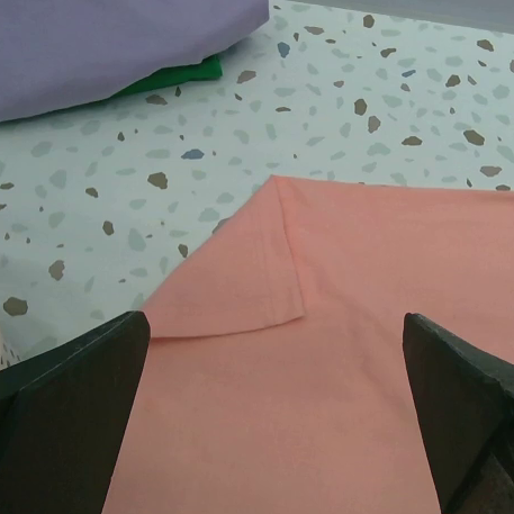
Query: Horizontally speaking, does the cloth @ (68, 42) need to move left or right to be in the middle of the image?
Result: right
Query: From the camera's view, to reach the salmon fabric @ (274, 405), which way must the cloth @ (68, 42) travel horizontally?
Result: right
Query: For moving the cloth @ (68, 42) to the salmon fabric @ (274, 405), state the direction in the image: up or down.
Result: down
